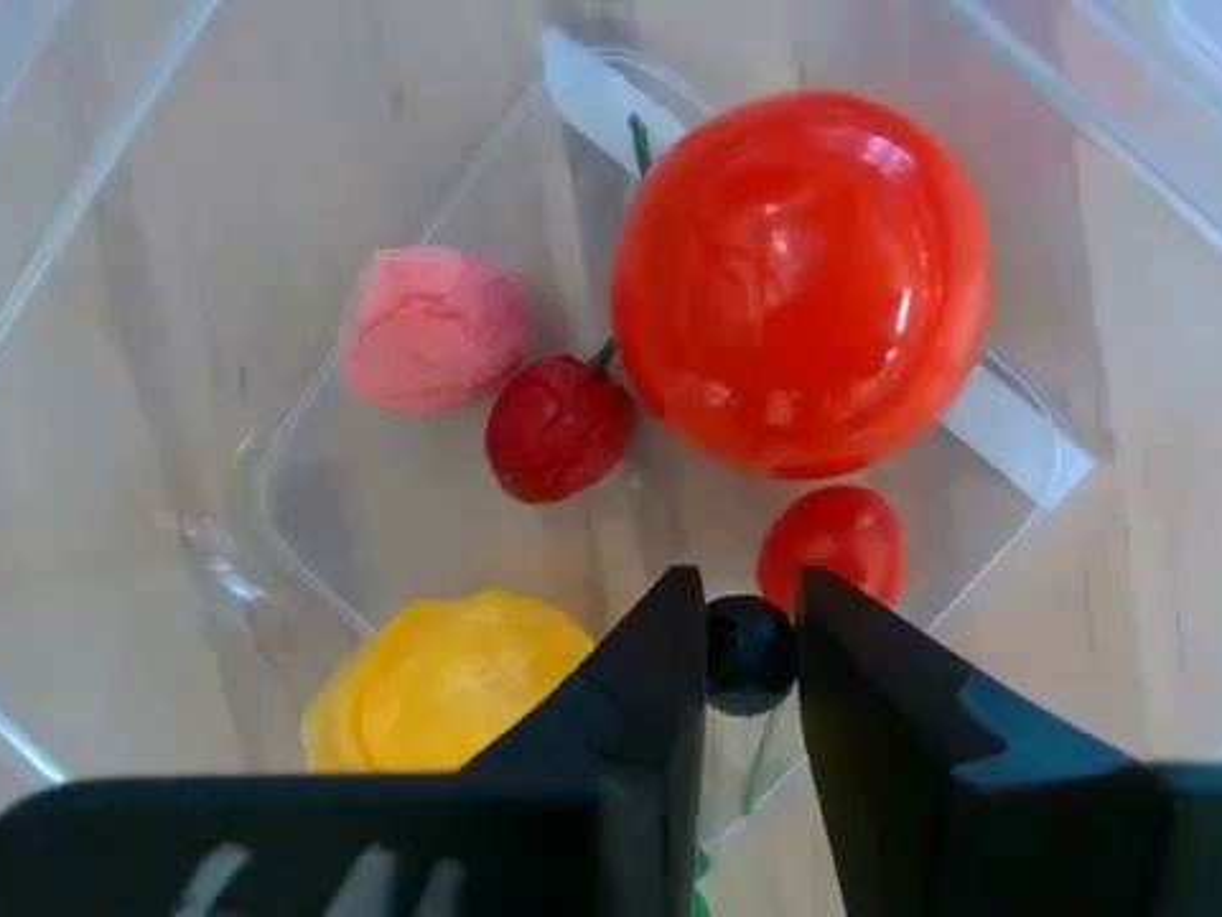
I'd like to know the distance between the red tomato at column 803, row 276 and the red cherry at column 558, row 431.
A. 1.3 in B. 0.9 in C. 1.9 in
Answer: C
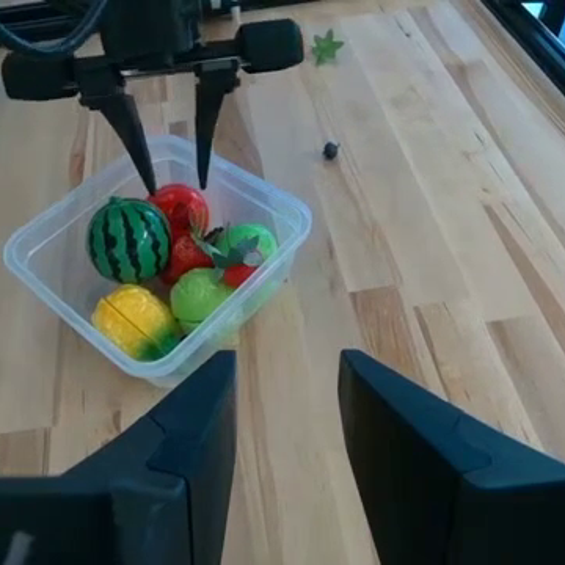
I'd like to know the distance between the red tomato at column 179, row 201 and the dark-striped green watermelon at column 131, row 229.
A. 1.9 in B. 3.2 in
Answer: A
